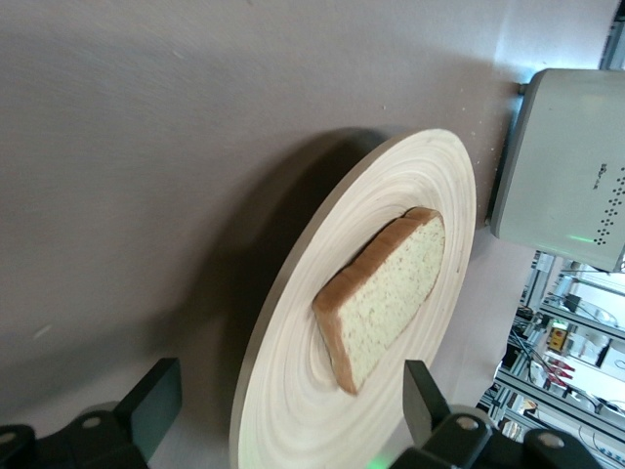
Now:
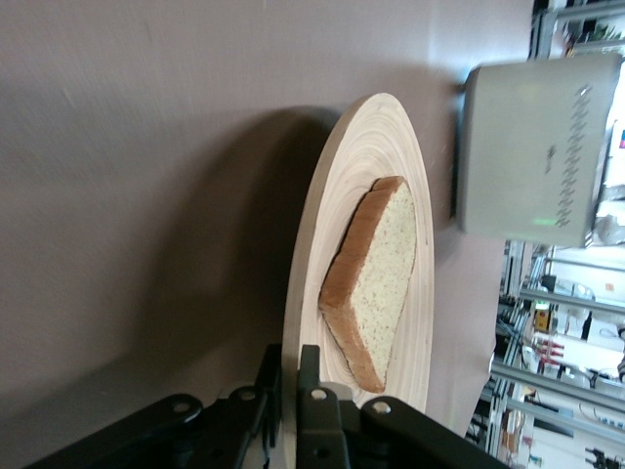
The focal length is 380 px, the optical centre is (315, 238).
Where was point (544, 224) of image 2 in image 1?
[580, 240]
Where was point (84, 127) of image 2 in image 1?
[184, 83]
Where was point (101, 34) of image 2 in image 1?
[210, 1]
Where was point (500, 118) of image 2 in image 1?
[556, 127]
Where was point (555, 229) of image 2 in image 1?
[591, 247]
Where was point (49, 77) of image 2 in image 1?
[164, 35]
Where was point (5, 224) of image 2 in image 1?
[113, 158]
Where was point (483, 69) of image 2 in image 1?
[549, 73]
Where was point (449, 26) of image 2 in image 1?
[522, 25]
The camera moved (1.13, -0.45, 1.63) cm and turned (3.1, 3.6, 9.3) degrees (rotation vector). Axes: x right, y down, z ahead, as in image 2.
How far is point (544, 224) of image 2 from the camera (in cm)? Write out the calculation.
Same point in image 1: (580, 240)
Lens distortion: small
Corrected for the turn = (580, 240) rotated by (-3.1, -3.6, -9.3) degrees = (544, 221)
Shift in y = 221 - 224 = -3 px, too small to triangulate
Depth by eye ≈ 49.8 cm
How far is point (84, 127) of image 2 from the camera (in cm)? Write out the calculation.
Same point in image 1: (184, 83)
Lens distortion: small
Corrected for the turn = (184, 83) rotated by (-3.1, -3.6, -9.3) degrees = (137, 128)
Shift in x = 137 - 84 = 53 px
Pixels from centre = 137 - 315 = -178 px
Depth = (focal length × move right - pixels from centre × move ahead) / shift = (380 × 1.13 - (-178) × 1.63) / 53 = (429.4 - (-290.14)) / 53 = 719.54 / 53 = 13.6 cm
